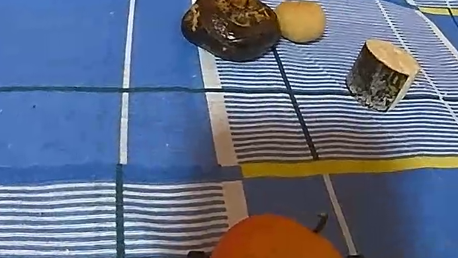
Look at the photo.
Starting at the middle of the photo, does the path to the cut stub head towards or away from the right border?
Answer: Towards.
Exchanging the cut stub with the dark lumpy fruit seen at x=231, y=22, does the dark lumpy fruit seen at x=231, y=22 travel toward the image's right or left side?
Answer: Right.
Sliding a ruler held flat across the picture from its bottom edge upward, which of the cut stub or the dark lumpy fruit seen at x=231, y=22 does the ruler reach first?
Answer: The cut stub.
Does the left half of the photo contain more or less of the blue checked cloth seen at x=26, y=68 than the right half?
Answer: More.
